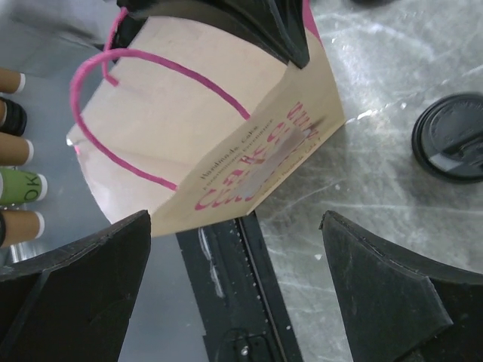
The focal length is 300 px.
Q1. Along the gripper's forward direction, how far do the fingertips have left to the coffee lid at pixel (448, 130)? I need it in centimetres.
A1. 13.9

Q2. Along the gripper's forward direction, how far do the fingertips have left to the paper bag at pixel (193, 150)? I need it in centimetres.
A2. 7.5

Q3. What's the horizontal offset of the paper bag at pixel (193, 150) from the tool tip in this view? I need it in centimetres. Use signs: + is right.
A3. -3.5

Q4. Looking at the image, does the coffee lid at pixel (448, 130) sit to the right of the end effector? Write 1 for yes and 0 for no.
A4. 1

